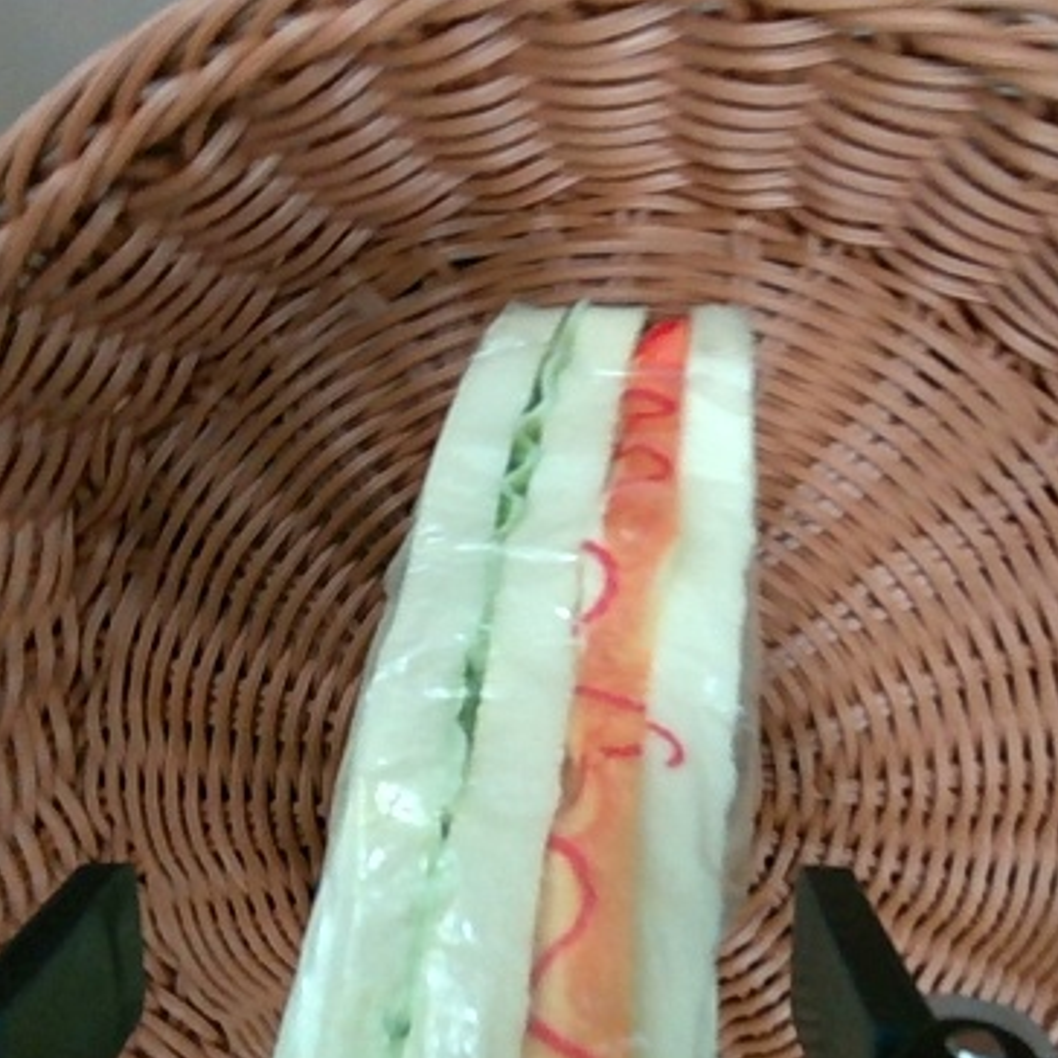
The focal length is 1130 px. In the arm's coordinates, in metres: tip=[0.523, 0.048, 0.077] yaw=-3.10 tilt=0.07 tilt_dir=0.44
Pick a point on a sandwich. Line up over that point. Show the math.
Sandwich: pixel (553, 771)
Spot straight below the gripper: (476, 884)
Error right in the picture ≈ 0.012 m
Error up in the picture ≈ 0.025 m
Picture right, in the arm's axes = (cos(yaw), sin(yaw)) = (cos(-3.10), sin(-3.10)) = (-0.999, -0.042)
Picture up, in the arm's axes = (-sin(yaw), cos(yaw)) = (0.042, -0.999)
Move = error right * picture right + error up * picture up = 0.012 * (-0.999, -0.042) + 0.025 * (0.042, -0.999) = (-0.011, -0.025) m
New position = tip + move = (0.523, 0.048) + (-0.011, -0.025) = (0.512, 0.023) m
Length of the move = sqrt((-0.011)^2 + (-0.025)^2) = 0.027 m
Lined up before the move (within 0.02 m)? 0.027 >= 0.02, so no
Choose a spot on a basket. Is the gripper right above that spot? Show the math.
Basket: pixel (62, 478)
Spot straight below the gripper: (476, 884)
Error right in the picture ≈ -0.085 m
Error up in the picture ≈ 0.052 m
Picture right, in the arm's axes = (cos(yaw), sin(yaw)) = (cos(-3.10), sin(-3.10)) = (-0.999, -0.042)
Picture up, in the arm's axes = (-sin(yaw), cos(yaw)) = (0.042, -0.999)
Move = error right * picture right + error up * picture up = -0.085 * (-0.999, -0.042) + 0.052 * (0.042, -0.999) = (0.087, -0.048) m
New position = tip + move = (0.523, 0.048) + (0.087, -0.048) = (0.610, 0.000) m
Length of the move = sqrt(0.087^2 + (-0.048)^2) = 0.099 m
Lined up (within 0.02 m)? 0.099 >= 0.02, so no
